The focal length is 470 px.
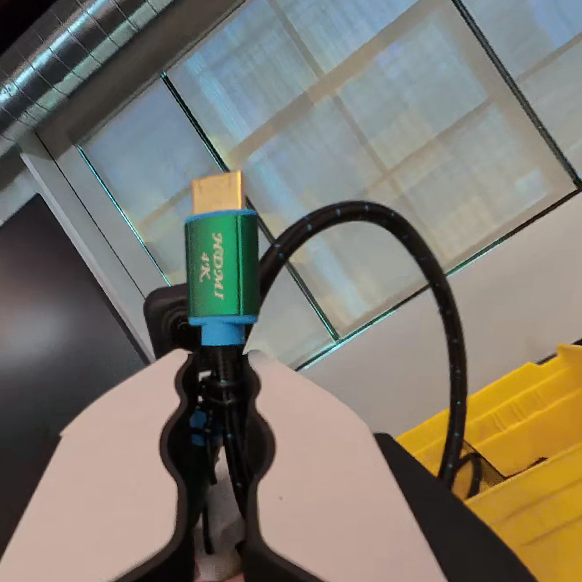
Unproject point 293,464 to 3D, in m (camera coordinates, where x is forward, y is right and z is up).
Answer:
(0.084, 0.000, -0.033)

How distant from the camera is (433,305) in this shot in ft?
9.64

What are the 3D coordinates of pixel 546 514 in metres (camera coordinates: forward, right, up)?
(0.342, 0.182, -0.165)

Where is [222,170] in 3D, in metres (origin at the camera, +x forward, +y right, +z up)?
(3.121, -0.466, 0.725)

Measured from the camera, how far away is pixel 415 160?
3066mm

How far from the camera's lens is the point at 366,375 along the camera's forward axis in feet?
9.61

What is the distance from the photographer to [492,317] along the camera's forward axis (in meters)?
2.91

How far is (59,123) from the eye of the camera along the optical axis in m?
3.04

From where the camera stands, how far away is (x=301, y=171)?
10.173 ft

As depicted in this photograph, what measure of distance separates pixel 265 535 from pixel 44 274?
5.630 feet

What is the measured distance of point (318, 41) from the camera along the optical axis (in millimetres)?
3138

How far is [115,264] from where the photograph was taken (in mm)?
2996

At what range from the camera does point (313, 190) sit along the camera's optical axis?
3.09 m
